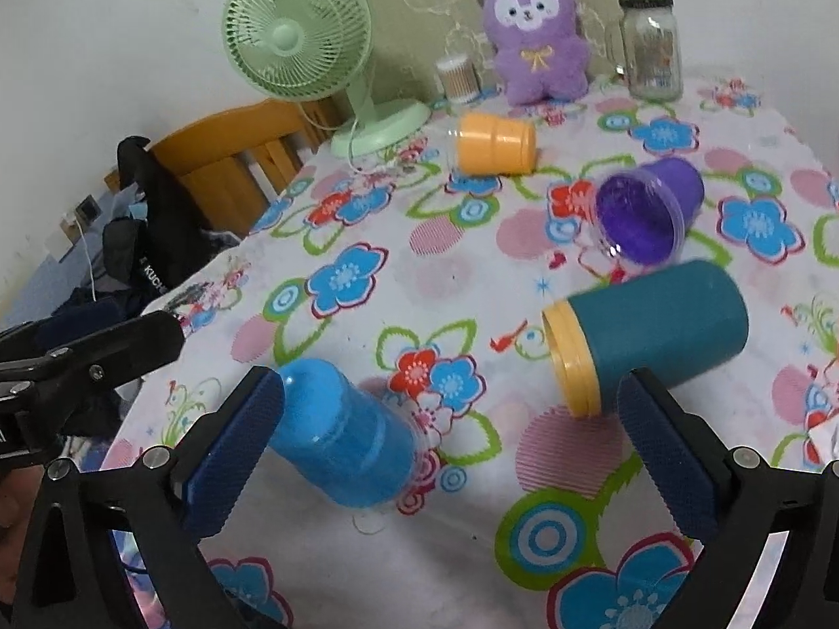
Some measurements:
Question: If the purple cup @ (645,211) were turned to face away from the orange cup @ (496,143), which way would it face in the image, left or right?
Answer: Right

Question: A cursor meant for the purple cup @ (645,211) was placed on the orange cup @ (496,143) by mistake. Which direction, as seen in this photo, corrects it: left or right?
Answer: Right

